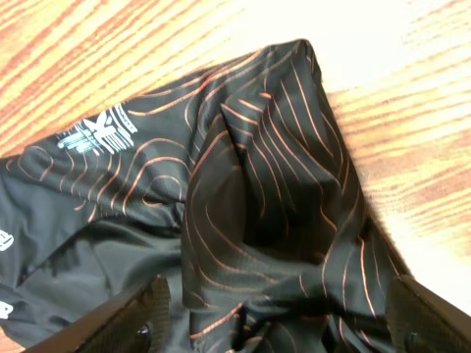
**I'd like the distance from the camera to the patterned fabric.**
20.2 centimetres

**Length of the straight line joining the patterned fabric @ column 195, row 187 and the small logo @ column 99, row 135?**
8.7 centimetres

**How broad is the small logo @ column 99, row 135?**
2.5 centimetres

